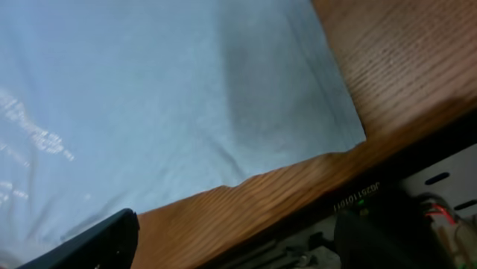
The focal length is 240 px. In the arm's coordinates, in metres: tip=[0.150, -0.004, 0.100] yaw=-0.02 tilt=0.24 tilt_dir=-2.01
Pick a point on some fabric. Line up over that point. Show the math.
Fabric: pixel (171, 97)
Going straight down, the gripper lands at: (251, 91)
Gap right in the image ≈ -0.065 m
Gap up in the image ≈ -0.009 m
Image right, in the arm's axes = (cos(yaw), sin(yaw)) = (cos(-0.02), sin(-0.02)) = (1.000, -0.020)
Image up, in the arm's axes = (-sin(yaw), cos(yaw)) = (0.020, 1.000)
Move = gap right × image right + gap up × image up = -0.065 × (1.000, -0.020) + (-0.009) × (0.020, 1.000) = (-0.065, -0.008) m
Goal = tip + move = (0.150, -0.004) + (-0.065, -0.008) = (0.085, -0.012) m
Distance to move = √((-0.065)² + (-0.008)²) = 0.065 m
Already lined up (within 0.02 m)? 0.065 ≥ 0.02, so no
